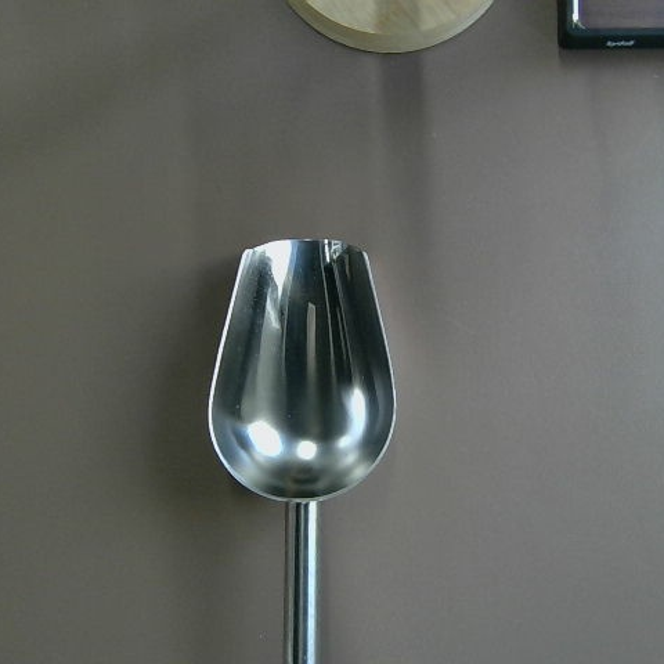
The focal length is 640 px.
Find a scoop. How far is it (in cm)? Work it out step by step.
Pixel: (302, 401)
Opposite edges: (217, 451), (383, 451)
Apparent span = 383 - 217 = 166 px
Physical span: about 8.5 cm
Depth = focal length * physical span / apparent span = 640 * 8.5 / 166 = 32.8 cm
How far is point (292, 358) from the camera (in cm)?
34.2
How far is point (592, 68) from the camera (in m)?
0.38
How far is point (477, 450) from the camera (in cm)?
36.6
